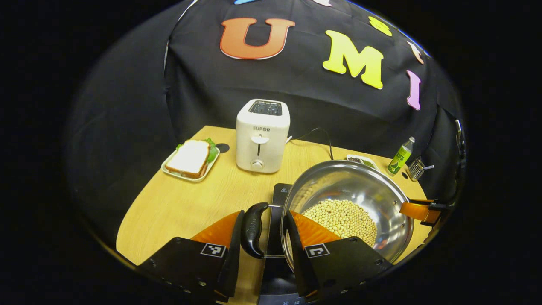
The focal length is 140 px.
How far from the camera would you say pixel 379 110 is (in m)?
0.511

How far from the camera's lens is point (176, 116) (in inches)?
18.95

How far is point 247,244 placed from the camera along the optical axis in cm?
9.4

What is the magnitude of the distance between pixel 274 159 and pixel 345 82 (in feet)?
1.745

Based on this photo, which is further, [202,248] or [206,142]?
[206,142]

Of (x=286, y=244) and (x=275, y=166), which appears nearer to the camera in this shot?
(x=286, y=244)

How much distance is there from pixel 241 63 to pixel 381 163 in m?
0.790

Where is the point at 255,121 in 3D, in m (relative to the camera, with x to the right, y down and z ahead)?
(-0.031, -0.070, 0.264)

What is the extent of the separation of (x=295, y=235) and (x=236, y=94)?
577mm

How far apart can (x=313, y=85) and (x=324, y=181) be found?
19.13 inches

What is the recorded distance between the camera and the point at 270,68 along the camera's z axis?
46.5 cm

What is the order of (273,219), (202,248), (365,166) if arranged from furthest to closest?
(365,166) > (273,219) > (202,248)

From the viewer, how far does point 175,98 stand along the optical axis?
1.439 ft

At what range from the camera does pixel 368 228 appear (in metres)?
0.166

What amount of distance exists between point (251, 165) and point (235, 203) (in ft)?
0.365

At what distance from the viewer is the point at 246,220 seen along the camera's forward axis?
12.1cm

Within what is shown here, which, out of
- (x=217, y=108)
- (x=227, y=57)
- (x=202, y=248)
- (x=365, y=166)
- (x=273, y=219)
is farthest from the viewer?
(x=217, y=108)

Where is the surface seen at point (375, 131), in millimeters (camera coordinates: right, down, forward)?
(556, -130, 565)

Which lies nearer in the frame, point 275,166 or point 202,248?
point 202,248

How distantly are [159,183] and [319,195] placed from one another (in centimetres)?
36.1

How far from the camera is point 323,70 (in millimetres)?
463

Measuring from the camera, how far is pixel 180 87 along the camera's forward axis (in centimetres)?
42.5

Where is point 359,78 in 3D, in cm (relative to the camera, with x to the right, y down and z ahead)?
(42.2, -40.1, 45.9)
